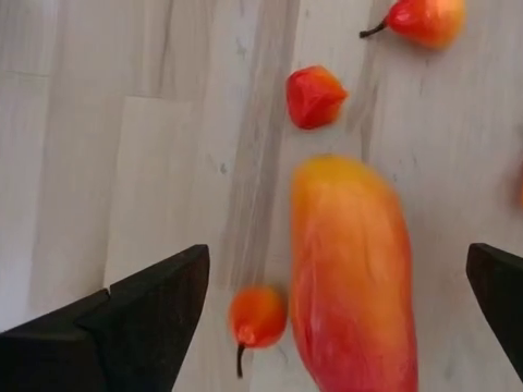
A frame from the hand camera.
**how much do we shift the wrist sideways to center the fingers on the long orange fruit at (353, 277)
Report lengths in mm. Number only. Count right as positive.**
+9

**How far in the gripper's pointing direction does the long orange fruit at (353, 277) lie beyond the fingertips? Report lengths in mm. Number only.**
25

